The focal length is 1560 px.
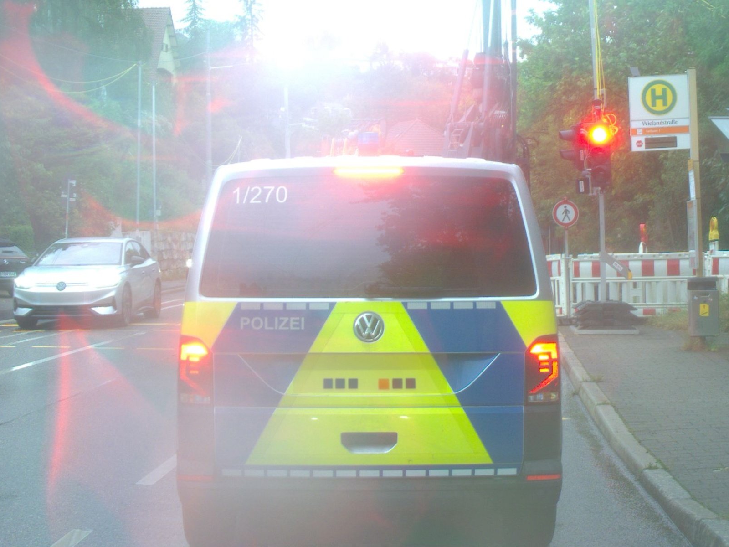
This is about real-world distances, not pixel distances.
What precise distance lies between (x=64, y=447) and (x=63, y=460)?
0.78 metres

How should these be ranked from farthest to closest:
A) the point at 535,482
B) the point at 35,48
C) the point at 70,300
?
the point at 35,48 > the point at 70,300 > the point at 535,482

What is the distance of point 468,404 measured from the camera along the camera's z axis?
7.05 meters

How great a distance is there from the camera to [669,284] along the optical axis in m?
24.0

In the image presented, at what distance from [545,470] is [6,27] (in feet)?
134

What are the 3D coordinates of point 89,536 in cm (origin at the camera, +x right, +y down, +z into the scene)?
(-144, 136, 816)

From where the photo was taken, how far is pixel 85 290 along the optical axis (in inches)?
1030

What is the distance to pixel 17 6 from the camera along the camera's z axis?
4544 cm

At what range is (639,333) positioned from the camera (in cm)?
2206

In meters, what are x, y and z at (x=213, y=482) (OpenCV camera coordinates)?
(-0.68, 0.93, 7.02)

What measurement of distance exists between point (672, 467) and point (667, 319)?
13.6 m

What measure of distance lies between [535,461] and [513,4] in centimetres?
5220

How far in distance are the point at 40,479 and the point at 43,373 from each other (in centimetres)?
753

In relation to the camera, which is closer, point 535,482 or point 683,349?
point 535,482

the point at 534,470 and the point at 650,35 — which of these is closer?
the point at 534,470

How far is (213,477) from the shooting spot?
6.99 meters

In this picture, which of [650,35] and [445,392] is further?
[650,35]

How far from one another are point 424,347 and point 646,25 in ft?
93.1

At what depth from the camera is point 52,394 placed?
15.5 m

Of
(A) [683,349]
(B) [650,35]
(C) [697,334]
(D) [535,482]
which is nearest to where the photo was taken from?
(D) [535,482]

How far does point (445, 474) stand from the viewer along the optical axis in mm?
6993

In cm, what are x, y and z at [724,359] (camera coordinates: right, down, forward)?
(410, 98, 1774)

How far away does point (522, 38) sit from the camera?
2331 inches
